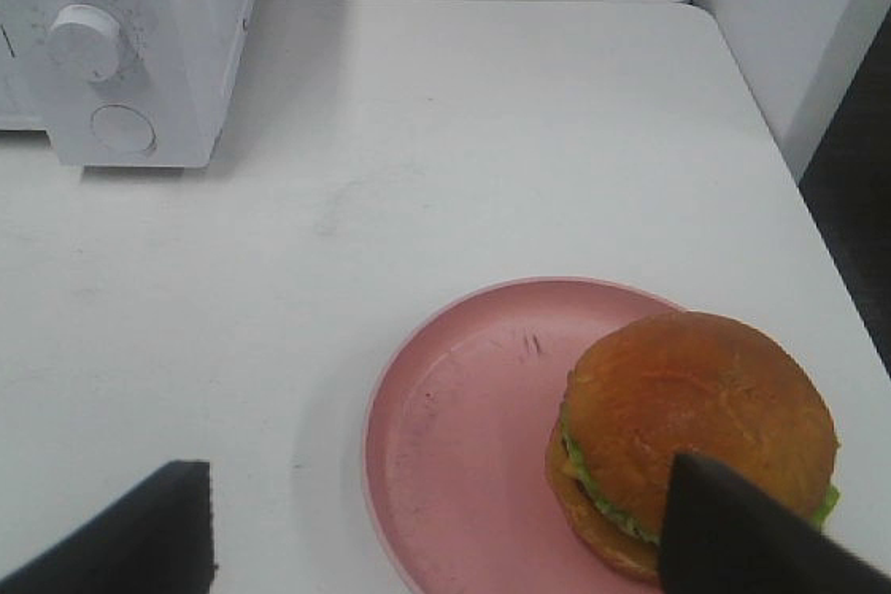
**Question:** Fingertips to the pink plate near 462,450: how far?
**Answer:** About 28.0 centimeters from the pink plate near 462,450.

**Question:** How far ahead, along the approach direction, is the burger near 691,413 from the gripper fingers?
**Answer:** Something like 16.7 centimeters.

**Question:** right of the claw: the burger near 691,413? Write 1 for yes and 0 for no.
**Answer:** 1

